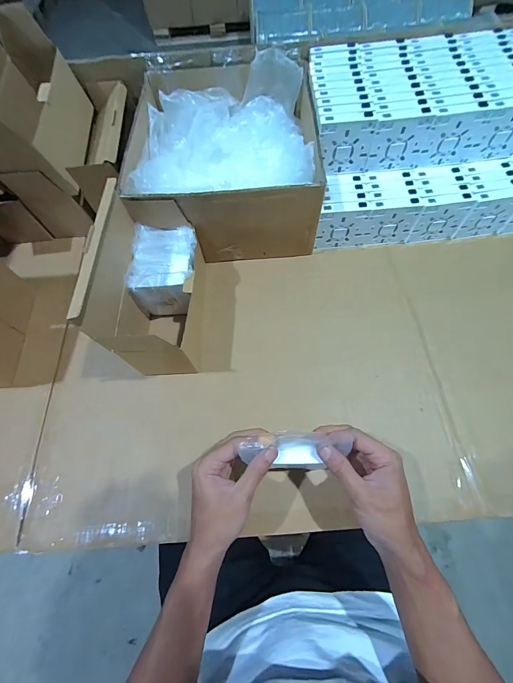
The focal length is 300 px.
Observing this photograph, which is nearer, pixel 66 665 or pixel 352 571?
pixel 352 571

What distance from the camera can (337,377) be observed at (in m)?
0.464

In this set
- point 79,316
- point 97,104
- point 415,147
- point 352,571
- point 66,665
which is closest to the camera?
point 79,316

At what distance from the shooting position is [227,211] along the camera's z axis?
1.487 feet

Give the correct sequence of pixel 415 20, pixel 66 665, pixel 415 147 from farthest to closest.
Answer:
pixel 415 20 → pixel 66 665 → pixel 415 147

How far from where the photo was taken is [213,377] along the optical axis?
468 millimetres

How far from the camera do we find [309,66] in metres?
0.518

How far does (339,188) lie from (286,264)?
0.515 feet

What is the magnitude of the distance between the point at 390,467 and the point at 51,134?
0.662 m

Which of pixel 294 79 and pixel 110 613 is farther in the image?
pixel 110 613

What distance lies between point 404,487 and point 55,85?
2.461 ft

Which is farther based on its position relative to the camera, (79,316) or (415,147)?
(415,147)

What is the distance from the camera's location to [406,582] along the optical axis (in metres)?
0.288

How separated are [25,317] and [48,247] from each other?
0.185 metres

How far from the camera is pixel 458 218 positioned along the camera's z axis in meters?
0.525

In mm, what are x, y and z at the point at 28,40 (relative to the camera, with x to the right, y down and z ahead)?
(-372, -490, 482)

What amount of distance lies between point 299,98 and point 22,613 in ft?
5.365

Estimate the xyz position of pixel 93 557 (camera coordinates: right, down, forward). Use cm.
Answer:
(-55.7, 73.7, 101.0)

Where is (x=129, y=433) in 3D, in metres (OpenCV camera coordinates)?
(-0.191, 0.138, 0.444)

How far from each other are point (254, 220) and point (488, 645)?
136.1cm

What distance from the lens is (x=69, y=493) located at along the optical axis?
0.402 metres

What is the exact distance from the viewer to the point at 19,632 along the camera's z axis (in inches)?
37.34

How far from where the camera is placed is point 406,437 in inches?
16.67
